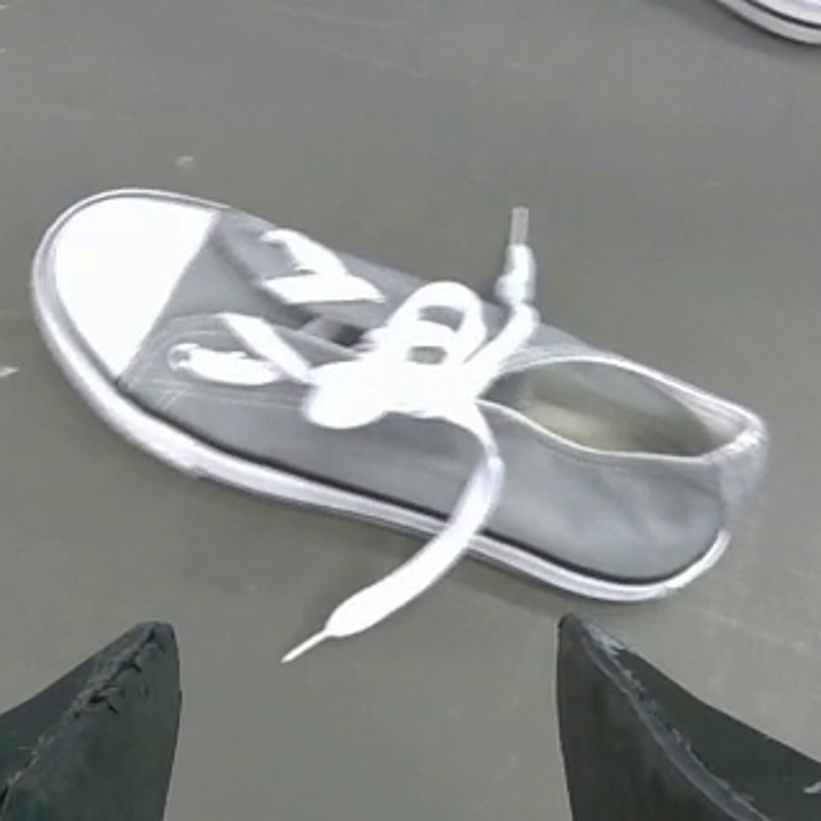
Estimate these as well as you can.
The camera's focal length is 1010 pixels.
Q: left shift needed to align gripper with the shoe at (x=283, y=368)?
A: yes
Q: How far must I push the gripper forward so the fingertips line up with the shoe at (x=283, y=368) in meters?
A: 0.165
